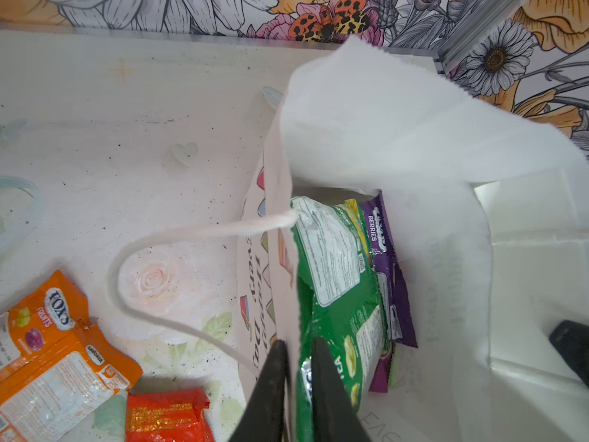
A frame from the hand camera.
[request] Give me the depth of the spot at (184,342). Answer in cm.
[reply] 29.7 centimeters
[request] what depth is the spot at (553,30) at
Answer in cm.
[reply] 39.9 centimeters
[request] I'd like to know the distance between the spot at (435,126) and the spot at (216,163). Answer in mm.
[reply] 288 millimeters
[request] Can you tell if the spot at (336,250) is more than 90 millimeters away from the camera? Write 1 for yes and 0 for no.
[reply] 1
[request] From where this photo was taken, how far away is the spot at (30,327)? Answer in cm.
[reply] 23.7 centimeters
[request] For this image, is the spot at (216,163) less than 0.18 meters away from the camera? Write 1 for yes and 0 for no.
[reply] 0
